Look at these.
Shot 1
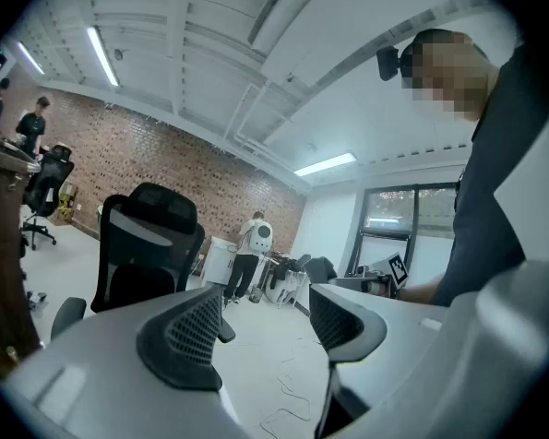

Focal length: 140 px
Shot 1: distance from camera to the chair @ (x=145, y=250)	0.49 m
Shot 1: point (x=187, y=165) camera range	2.22 m
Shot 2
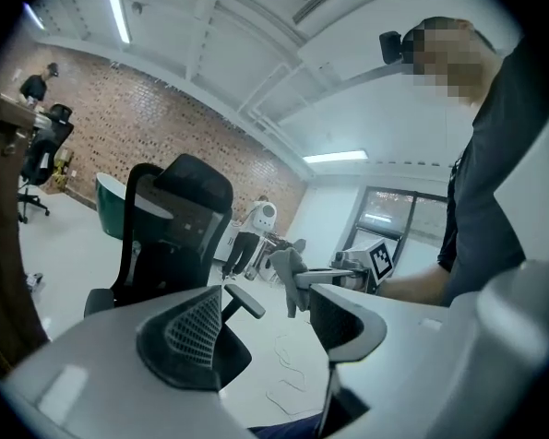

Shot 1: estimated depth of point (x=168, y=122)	1.93 m
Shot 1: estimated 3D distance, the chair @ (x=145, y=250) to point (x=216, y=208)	2.13 m
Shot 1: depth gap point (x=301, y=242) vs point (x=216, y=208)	0.71 m
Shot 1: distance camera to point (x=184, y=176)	2.21 m
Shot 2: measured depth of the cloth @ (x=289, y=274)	0.20 m
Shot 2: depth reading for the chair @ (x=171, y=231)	0.51 m
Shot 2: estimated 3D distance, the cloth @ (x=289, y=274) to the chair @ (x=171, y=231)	0.55 m
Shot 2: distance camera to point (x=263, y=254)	3.07 m
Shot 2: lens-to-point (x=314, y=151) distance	2.81 m
